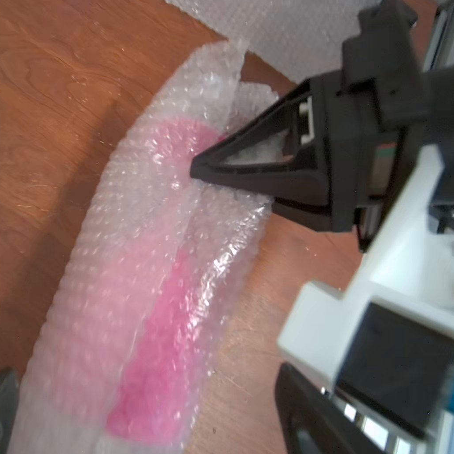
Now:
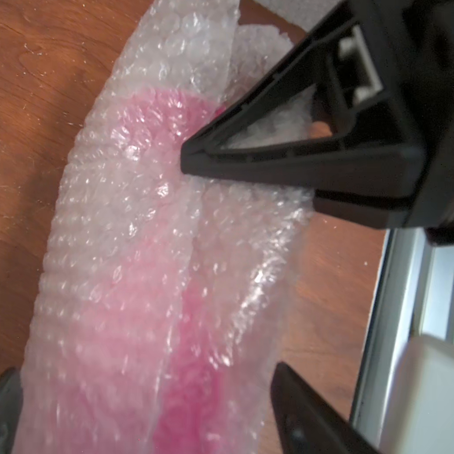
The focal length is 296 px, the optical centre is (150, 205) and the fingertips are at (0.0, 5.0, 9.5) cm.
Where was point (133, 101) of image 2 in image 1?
[163, 123]
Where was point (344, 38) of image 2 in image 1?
[302, 102]
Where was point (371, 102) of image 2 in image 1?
[308, 145]
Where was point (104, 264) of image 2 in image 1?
[128, 226]
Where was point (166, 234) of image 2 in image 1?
[172, 213]
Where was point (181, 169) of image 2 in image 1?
[190, 174]
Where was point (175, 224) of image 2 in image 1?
[179, 207]
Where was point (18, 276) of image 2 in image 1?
[46, 258]
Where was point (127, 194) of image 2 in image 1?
[150, 184]
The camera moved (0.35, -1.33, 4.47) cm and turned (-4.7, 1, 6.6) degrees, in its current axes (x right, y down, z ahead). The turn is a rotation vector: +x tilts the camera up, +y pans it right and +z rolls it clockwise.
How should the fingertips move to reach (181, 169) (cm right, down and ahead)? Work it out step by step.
Same point in image 1: (190, 174)
Lens distortion: small, but non-square pixels can throw off triangulation
Estimated depth ≈ 13.7 cm
Right of the camera = (x − centre x) × depth ÷ focal length = (181 − 150) × 13.7 ÷ 296 = 1.4 cm
Down from the camera = (y − centre y) × depth ÷ focal length = (169 − 205) × 13.7 ÷ 296 = -1.7 cm
From the fingertips = (right, down, depth) − fingertips = (1.4, -1.7, 13.7) − (0.0, 5.0, 9.5) = (1.4, -6.7, 4.2) cm
Would closing now pinch that exact spot? no
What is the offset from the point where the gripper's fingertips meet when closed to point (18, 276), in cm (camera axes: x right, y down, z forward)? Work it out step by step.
Same point in image 1: (46, 258)
Lens distortion: small
Corrected for the turn = (46, 258) rotated by (4.7, -1, -6.6) degrees = (47, 245)
Disparity in y = 245 − 276 = -31 px
Pixels from centre = 245 − 205 = 40 px
Depth = (focal length × move down − pixels from centre × move ahead) ÷ disparity = (296 × (-1.33) − 40 × 4.47) ÷ (-31) = (-393.68 − 178.8) ÷ (-31) = -572.48 ÷ (-31) = 18.5 cm
Right of the camera ≈ -8.3 cm
Down from the camera ≈ 4.1 cm
From the fingertips = (right, down, depth) − fingertips = (-8.3, 4.1, 18.5) − (0.0, 5.0, 9.5) = (-8.3, -0.9, 9.0) cm
Would closing now pinch that exact spot? no
